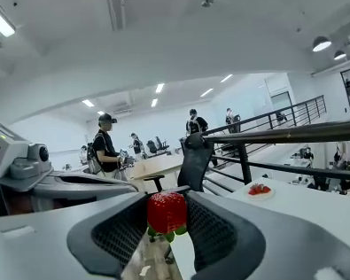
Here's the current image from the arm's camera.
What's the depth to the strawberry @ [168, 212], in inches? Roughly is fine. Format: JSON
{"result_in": 4}
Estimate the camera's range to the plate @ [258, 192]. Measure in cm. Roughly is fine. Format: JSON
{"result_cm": 57}
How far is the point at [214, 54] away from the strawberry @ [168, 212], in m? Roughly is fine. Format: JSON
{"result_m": 3.32}
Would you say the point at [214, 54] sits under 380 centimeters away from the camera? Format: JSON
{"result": true}
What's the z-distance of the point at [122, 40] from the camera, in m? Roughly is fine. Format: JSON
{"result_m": 2.06}
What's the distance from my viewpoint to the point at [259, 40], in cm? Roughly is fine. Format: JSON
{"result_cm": 281}
